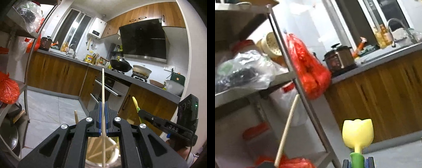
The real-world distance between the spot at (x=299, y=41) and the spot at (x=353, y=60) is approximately 1.8 feet.
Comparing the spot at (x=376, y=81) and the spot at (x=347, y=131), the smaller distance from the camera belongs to the spot at (x=347, y=131).
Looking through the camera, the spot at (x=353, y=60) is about 5.8 feet away.
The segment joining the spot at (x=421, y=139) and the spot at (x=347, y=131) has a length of 5.1 feet.
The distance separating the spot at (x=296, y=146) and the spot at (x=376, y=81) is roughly 2.7 feet.
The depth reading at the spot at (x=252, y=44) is 3.1 feet.
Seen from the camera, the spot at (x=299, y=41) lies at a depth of 5.0 feet.
